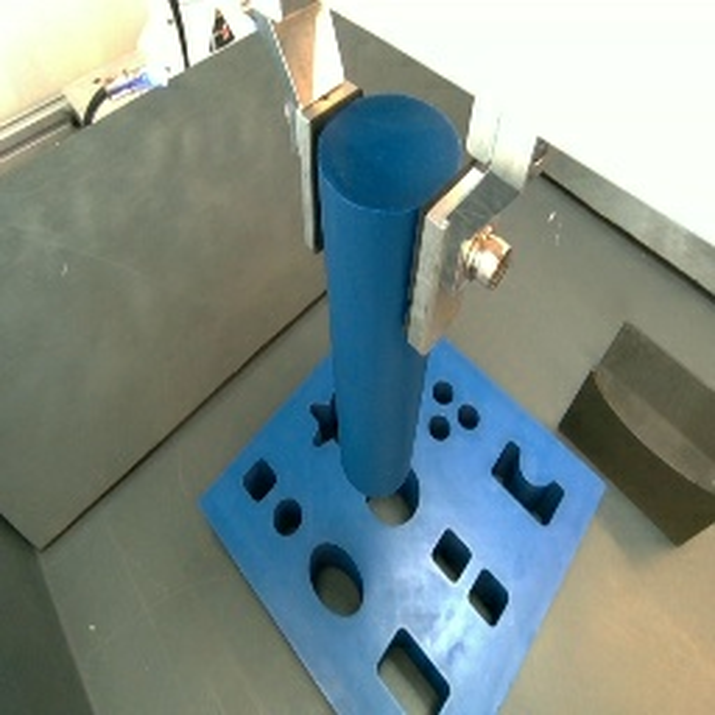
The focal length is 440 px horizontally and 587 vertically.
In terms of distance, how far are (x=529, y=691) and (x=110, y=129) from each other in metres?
0.485

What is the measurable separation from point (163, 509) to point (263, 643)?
130mm

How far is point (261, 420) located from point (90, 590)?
178 mm

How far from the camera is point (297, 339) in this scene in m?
0.472

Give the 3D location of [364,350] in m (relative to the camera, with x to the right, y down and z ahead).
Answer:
(0.005, -0.003, 0.150)

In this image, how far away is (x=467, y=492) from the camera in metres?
0.344

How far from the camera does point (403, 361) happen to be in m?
0.154

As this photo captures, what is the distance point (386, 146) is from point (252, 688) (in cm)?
32.2

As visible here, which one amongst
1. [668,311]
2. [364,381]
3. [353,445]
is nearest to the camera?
[364,381]

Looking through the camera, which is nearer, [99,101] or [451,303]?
[451,303]

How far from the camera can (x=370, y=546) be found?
0.327 metres

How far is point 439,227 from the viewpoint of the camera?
0.108m

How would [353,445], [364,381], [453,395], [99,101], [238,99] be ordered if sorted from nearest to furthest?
[364,381], [353,445], [453,395], [238,99], [99,101]

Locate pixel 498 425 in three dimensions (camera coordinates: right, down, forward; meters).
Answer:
(0.126, 0.041, 0.369)

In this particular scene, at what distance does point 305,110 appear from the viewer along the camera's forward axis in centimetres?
13.0

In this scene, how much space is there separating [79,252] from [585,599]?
476mm

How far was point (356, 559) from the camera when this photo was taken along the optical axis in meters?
0.322

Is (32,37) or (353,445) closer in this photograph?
(353,445)

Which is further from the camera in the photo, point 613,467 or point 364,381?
point 613,467

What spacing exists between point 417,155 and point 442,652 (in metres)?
0.262

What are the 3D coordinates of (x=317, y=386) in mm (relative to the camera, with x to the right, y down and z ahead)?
(-28, 17, 389)

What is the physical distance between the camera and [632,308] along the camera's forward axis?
1.598 feet

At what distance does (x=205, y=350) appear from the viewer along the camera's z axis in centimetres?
42.9
